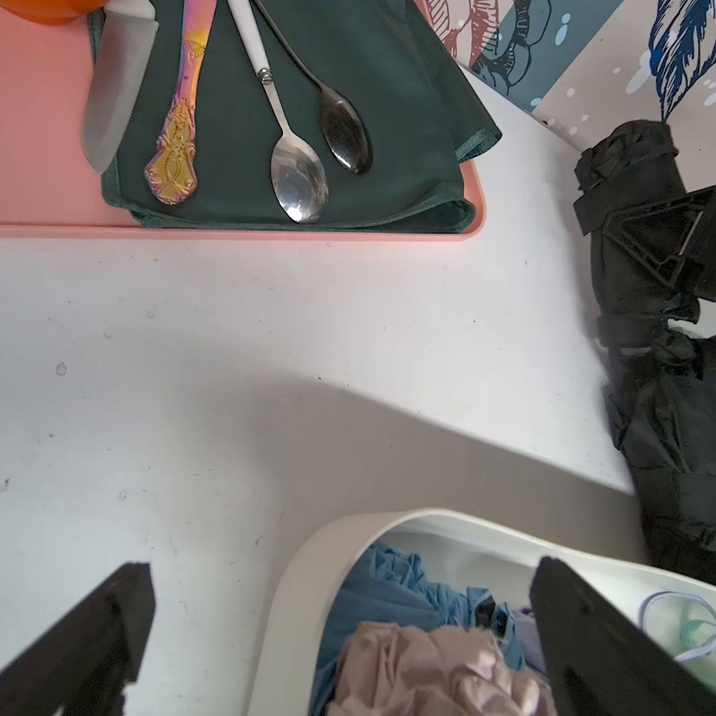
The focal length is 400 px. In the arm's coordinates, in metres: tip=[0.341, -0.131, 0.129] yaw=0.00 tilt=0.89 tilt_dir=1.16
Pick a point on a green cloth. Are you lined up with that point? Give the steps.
Green cloth: pixel (369, 46)
Going straight down, the gripper lands at: (238, 535)
Error right in the image: about 0.066 m
Error up in the image: about 0.313 m
Image right, in the arm's axes = (cos(yaw), sin(yaw)) = (cos(0.00), sin(0.00)) = (1.000, 0.000)
Image up, in the arm's axes = (-sin(yaw), cos(yaw)) = (0.000, 1.000)
Move = error right * image right + error up * image up = 0.066 * (1.000, 0.000) + 0.313 * (0.000, 1.000) = (0.066, 0.313) m
Target = tip + move = (0.341, -0.131) + (0.066, 0.313) = (0.407, 0.182) m
Distance to move = sqrt(0.066^2 + 0.313^2) = 0.320 m
Lined up (within 0.02 m)? 0.320 >= 0.02, so no
